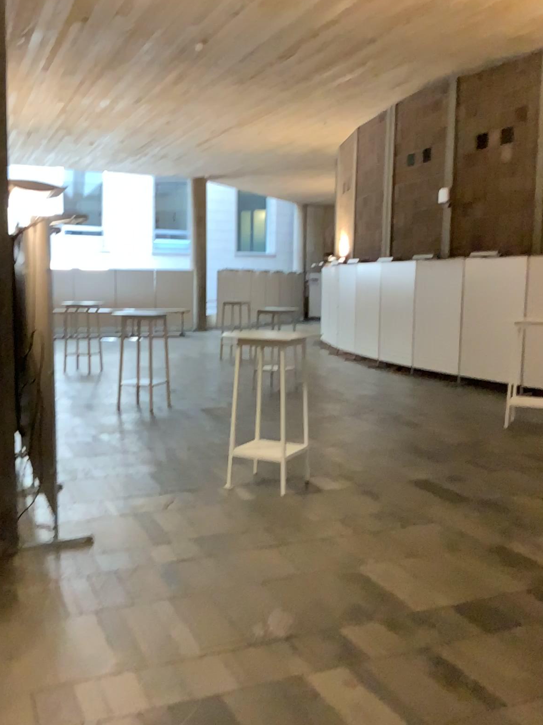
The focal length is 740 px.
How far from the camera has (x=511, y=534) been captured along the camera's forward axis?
4595mm

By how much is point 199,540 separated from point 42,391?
132 centimetres

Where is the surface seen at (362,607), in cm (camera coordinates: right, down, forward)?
(44, 118, 356)

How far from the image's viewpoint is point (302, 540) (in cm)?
445

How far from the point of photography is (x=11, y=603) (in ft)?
11.6

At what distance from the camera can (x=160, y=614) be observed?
346cm

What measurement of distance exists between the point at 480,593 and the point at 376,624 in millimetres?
677

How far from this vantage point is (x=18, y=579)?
3835mm

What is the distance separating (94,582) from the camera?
3.80 meters

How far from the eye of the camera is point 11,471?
433cm

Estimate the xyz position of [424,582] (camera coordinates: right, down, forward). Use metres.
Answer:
(0.80, 1.15, 3.87)

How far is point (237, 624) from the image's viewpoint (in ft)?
11.0

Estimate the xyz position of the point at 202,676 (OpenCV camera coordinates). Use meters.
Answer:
(-0.27, 1.24, 2.93)

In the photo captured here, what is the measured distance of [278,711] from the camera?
8.85 ft
